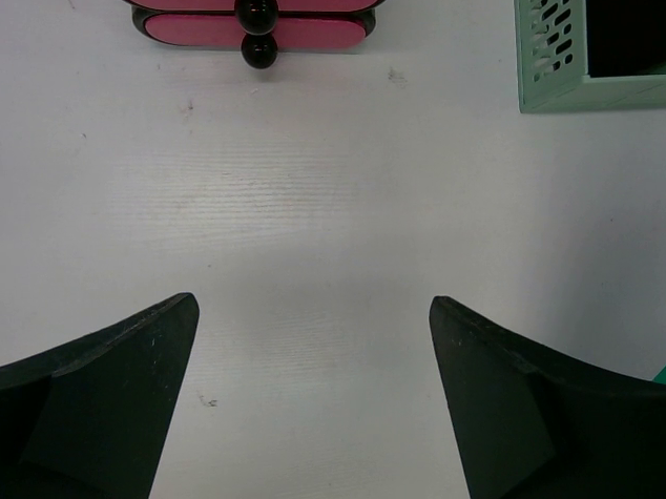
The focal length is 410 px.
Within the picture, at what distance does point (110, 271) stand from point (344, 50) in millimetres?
296

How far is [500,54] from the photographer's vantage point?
405 mm

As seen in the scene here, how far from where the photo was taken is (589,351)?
433 mm

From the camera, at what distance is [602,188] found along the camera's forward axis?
426mm

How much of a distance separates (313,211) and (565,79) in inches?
9.56

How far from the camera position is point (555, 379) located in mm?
72

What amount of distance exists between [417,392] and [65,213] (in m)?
0.371

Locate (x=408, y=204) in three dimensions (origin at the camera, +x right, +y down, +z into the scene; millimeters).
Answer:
(73, -44, 401)

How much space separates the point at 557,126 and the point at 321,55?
247 mm

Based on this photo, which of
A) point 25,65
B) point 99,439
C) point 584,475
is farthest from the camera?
point 25,65

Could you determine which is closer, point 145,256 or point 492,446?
point 492,446

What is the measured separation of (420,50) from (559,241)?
0.777 ft

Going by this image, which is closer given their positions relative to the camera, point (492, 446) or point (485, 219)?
point (492, 446)

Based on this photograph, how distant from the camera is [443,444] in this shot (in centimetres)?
41.7

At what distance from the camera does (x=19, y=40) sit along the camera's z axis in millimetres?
349

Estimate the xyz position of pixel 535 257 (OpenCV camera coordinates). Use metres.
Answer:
(0.207, 0.009, 0.420)

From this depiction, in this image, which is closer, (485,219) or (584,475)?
(584,475)

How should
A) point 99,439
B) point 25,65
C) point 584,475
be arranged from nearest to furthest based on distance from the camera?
point 584,475
point 99,439
point 25,65

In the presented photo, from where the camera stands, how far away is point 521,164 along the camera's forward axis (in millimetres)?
414

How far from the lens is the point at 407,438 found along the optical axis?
1.350ft

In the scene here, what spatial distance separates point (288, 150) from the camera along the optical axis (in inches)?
15.09

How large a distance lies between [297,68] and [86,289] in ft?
0.914

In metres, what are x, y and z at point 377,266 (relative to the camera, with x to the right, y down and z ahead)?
(0.043, 0.016, 0.400)
